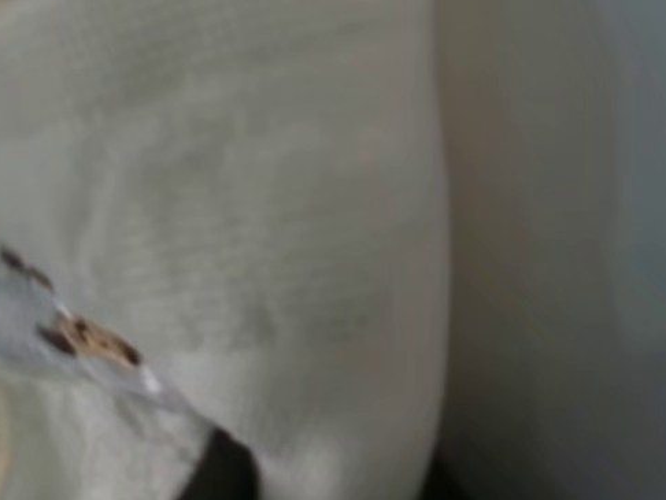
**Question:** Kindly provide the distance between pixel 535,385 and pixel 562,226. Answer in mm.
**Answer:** approx 23mm

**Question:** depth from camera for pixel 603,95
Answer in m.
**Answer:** I'd estimate 0.094m.

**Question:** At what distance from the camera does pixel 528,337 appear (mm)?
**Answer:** Roughly 111mm.

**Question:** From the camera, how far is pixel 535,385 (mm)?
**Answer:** About 113mm from the camera.

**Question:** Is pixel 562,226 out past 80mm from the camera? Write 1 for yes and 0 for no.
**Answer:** 1

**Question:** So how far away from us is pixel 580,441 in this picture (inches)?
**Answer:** It's 4.3in away.

